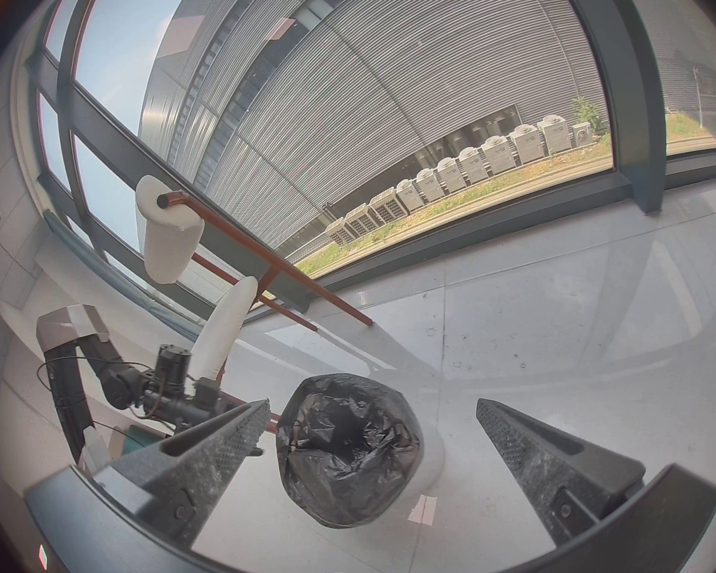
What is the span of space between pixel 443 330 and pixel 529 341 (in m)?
0.227

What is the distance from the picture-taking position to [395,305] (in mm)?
750

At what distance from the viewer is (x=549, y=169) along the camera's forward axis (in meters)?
0.448

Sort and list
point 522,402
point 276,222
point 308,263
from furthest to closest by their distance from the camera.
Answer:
1. point 308,263
2. point 276,222
3. point 522,402

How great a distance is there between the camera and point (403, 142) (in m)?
0.553

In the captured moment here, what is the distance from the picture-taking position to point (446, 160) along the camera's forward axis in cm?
55.4

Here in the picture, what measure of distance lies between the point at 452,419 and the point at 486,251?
0.489m

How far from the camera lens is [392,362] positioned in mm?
616

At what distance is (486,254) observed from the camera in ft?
1.960

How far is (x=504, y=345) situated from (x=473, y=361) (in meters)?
0.081

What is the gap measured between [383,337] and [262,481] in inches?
30.98

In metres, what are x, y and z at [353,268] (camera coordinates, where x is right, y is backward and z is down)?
(-0.021, -0.976, -0.079)

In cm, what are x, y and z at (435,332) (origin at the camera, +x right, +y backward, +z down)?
(21.6, -57.7, 12.6)

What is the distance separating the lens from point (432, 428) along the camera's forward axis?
0.423m

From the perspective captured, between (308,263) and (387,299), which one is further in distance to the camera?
(308,263)

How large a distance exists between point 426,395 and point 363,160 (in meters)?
0.696

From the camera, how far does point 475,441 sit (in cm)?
34.6

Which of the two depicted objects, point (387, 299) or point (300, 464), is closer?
point (300, 464)

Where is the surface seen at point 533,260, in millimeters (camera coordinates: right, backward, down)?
(468, -476, -75)

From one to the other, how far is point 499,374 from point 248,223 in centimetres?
111.5

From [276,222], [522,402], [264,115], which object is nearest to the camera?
[522,402]

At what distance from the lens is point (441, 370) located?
497 millimetres

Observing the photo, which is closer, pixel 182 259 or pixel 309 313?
pixel 182 259
